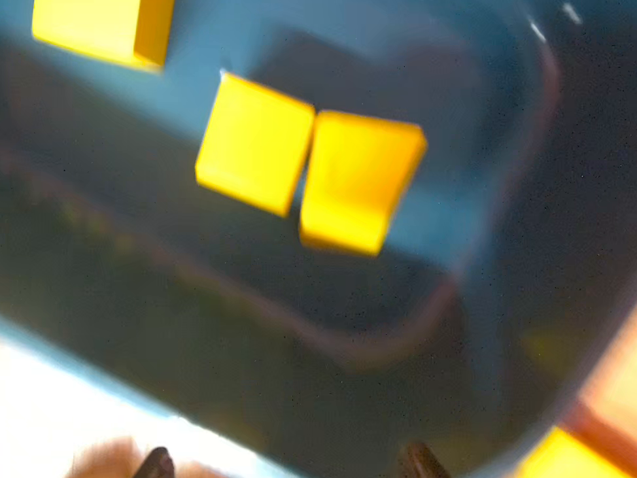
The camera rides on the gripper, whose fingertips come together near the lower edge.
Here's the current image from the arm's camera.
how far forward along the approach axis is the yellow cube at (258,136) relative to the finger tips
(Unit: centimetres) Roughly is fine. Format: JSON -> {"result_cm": 7}
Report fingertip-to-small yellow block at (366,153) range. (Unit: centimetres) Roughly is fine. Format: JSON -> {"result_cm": 8}
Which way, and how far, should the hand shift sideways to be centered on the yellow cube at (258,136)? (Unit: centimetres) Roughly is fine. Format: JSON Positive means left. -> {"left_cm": 1}
